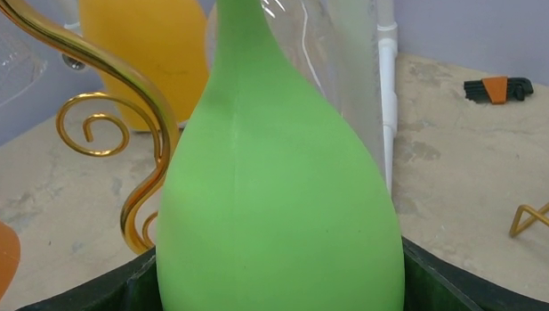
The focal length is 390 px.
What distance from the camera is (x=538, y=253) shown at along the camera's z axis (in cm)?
31.8

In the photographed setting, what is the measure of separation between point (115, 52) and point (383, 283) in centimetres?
20.3

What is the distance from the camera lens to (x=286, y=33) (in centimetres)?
18.6

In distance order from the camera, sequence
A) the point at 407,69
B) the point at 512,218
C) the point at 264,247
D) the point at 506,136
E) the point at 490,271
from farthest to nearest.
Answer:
the point at 407,69, the point at 506,136, the point at 512,218, the point at 490,271, the point at 264,247

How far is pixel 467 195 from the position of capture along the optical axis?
0.38 metres

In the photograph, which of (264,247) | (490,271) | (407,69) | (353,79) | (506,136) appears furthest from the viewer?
(407,69)

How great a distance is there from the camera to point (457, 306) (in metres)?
0.07

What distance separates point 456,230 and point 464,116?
0.570ft

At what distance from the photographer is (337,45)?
0.20 metres

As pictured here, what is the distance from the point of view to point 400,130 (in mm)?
469

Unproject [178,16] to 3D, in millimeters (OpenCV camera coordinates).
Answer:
(-57, -83, 233)

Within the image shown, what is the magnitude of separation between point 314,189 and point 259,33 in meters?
0.03

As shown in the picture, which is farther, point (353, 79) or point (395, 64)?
point (395, 64)

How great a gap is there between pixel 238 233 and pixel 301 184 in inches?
0.63

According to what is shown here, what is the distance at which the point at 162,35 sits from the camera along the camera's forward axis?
0.754ft

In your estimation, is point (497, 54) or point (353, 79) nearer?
point (353, 79)

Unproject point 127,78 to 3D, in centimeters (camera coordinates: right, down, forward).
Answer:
(-6.3, -3.3, 17.0)

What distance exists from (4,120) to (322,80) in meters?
0.67

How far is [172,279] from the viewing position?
0.09 m

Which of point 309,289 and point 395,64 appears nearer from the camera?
point 309,289

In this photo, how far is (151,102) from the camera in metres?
0.18

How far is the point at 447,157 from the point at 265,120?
391 mm

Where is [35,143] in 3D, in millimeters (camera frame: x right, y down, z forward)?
(-387, -19, 641)
